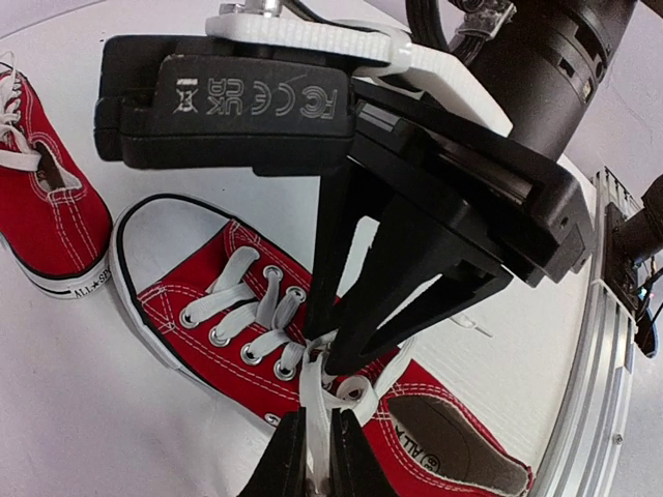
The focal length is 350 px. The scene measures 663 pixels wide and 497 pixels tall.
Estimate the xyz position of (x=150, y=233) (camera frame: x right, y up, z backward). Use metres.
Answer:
(-0.085, 0.004, -0.159)

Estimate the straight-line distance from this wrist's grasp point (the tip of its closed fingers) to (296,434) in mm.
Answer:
20

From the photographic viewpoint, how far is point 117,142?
5.1 cm

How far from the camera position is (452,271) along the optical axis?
0.396ft

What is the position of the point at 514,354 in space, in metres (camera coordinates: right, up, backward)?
(0.155, -0.091, -0.248)

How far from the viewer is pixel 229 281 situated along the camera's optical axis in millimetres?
162

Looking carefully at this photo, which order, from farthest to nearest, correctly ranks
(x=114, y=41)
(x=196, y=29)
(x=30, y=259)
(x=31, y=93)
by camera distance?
(x=196, y=29), (x=31, y=93), (x=30, y=259), (x=114, y=41)

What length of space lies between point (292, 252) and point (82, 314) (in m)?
0.140

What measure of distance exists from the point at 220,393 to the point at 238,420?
0.018 meters

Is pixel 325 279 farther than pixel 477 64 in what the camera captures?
Yes

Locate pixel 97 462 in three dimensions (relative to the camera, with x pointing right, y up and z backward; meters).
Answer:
(-0.116, -0.114, -0.132)

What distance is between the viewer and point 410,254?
0.093 m

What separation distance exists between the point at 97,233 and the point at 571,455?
0.365 m

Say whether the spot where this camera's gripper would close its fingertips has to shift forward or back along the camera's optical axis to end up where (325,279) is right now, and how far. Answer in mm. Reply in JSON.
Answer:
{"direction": "forward", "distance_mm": 36}

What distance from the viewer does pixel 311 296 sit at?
0.136 meters

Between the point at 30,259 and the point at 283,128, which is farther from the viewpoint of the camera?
the point at 30,259

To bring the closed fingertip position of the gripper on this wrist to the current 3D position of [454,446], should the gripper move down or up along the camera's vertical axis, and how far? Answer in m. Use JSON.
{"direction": "down", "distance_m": 0.057}

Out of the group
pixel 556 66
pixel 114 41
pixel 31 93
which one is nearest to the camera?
pixel 114 41

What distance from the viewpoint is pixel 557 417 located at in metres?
0.228

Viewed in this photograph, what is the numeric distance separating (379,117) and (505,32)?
0.167ft

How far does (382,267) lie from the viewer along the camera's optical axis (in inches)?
4.03

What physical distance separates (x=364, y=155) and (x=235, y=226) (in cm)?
10.0

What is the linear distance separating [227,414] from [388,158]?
0.153 metres

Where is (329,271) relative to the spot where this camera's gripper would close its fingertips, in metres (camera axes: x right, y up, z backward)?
(0.002, 0.041, -0.035)

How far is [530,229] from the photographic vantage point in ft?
0.263

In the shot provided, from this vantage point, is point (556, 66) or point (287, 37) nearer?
point (287, 37)

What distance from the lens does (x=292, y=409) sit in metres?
0.136
